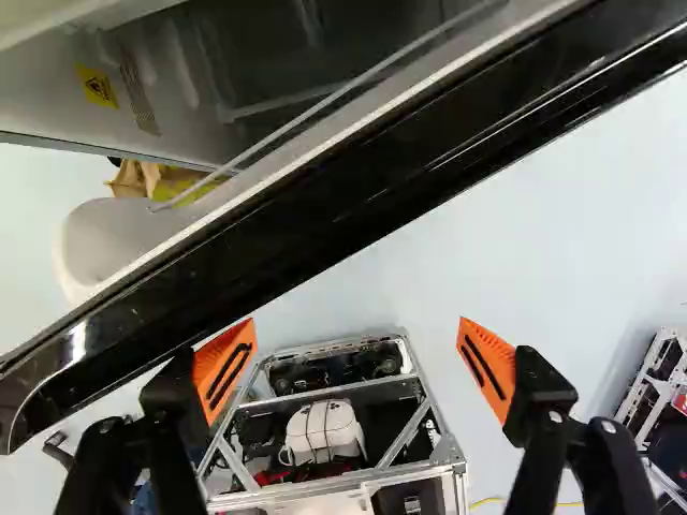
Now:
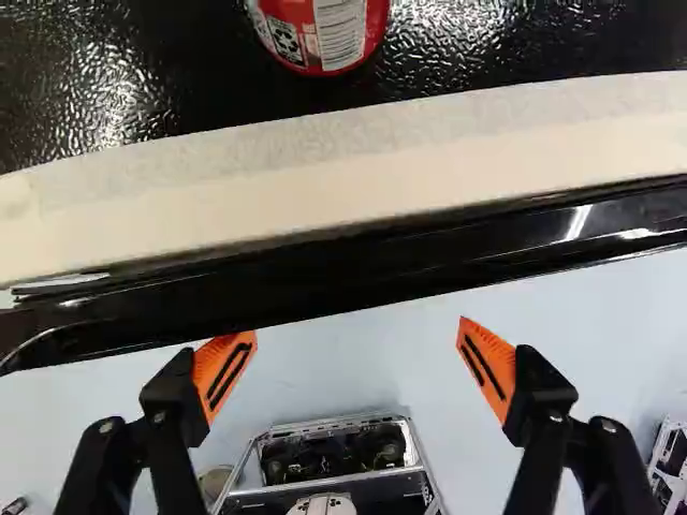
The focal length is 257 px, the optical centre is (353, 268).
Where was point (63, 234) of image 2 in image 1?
out of view
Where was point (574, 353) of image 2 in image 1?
[574, 268]
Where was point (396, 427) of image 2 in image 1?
[393, 345]
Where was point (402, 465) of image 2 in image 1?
[397, 374]
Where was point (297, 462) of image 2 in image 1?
[302, 379]
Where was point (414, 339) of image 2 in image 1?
[410, 262]
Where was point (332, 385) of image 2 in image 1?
[330, 311]
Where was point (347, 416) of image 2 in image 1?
[347, 339]
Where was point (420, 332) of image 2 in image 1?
[415, 255]
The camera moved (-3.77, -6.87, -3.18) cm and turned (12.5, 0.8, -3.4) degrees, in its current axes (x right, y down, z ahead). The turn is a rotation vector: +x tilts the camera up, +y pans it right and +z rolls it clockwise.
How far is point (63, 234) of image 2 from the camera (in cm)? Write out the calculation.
Same point in image 1: out of view, so can't triangulate
Estimated depth: about 11.4 cm
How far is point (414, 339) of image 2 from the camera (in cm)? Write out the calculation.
Same point in image 1: (410, 262)
Lens distortion: small
Without the rotation = (410, 262) rotated by (-12.5, -0.8, 3.4) degrees = (406, 322)
Shift in y = 322 - 339 = -17 px
Pixels from centre = 322 - 268 = 54 px
Depth = (focal length * move down - pixels from centre * move ahead) / shift = (257 * (-6.87) - 54 * (-3.18)) / (-17) = (-1765.59 - (-171.72)) / (-17) = -1593.87 / (-17) = 93.8 cm
